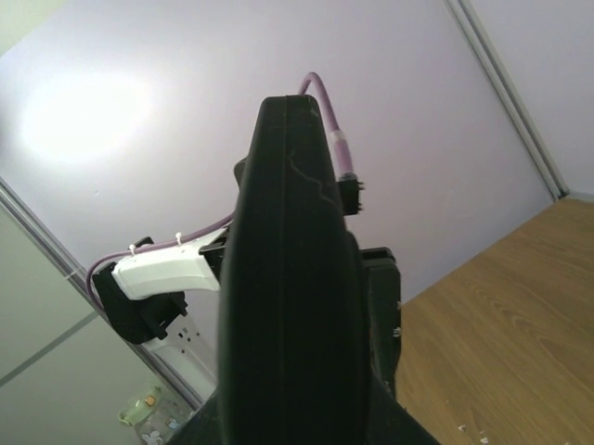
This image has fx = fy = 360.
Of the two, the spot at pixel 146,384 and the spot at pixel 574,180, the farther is the spot at pixel 146,384.
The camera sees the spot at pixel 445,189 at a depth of 84.0 centimeters.
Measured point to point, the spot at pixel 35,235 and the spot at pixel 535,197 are 115.7 centimeters apart.
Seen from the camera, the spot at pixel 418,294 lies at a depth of 88.7 centimeters.
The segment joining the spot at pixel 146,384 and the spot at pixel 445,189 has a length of 89.4 centimeters.
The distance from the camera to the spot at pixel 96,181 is 79.9 centimeters.
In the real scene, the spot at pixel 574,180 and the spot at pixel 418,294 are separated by 42.1 centimeters, point to point.
